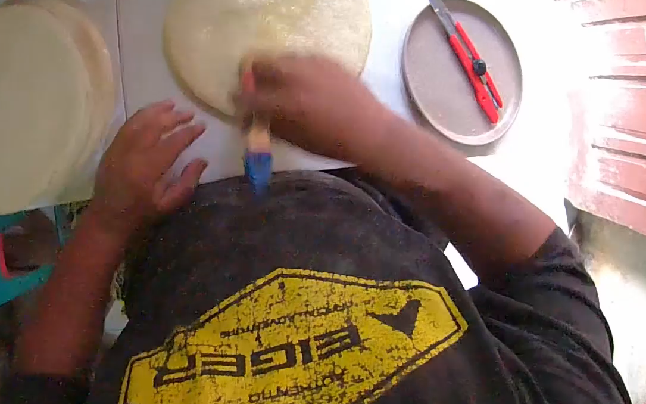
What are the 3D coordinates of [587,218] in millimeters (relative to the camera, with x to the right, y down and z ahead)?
(1232, 54, 1359)

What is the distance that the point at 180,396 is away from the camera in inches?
7.19

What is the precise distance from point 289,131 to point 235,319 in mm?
161

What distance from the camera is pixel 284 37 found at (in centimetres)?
37.3

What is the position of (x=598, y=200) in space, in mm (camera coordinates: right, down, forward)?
(1090, -22, 1130)

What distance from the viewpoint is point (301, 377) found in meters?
0.211

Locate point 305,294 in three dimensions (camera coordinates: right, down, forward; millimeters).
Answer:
(-11, 65, 252)

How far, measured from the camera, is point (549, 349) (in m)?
0.216

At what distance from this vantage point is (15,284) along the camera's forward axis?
0.284m

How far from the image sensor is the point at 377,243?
11.54 inches

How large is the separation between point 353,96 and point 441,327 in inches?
7.62

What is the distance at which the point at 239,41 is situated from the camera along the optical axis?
35.4 cm

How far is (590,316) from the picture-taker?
8.86 inches

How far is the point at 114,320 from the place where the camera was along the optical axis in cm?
28.4
